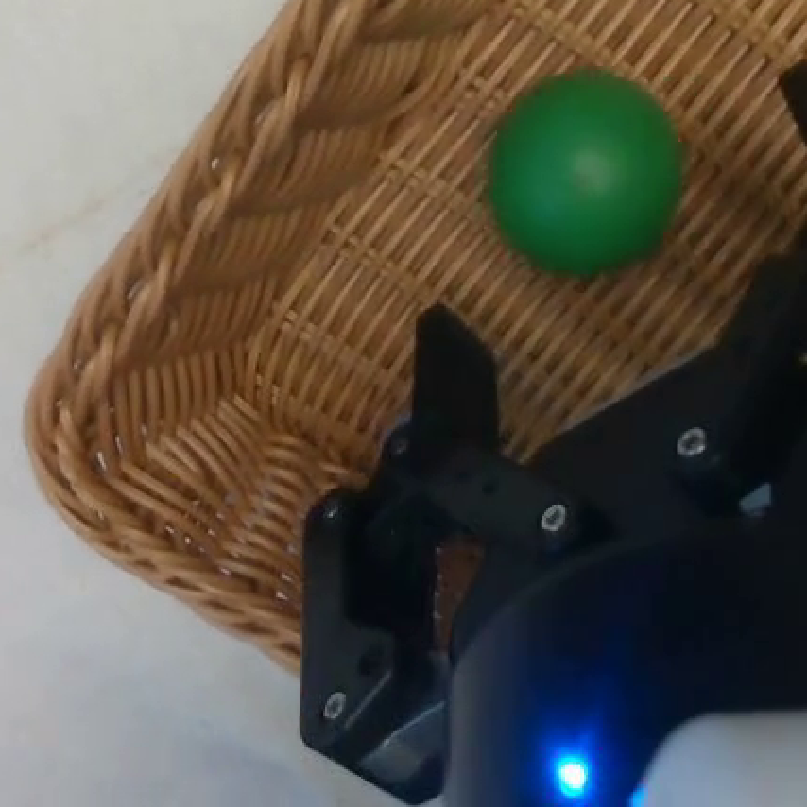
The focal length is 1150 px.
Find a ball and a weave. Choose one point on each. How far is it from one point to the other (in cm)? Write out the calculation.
Ball: at (584, 169), depth ≈ 25.1 cm
Weave: at (237, 257), depth ≈ 27.2 cm
Difference across the image ≈ 8.2 cm
Depth difference = 27.2 - 25.1 = 2.1 cm
Total distance = sqrt(difference across the image^2 + depth difference^2) = sqrt(8.2^2 + 2.1^2) = 8.5 cm
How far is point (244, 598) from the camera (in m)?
0.282
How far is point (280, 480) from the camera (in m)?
0.309
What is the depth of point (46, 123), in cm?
29.5
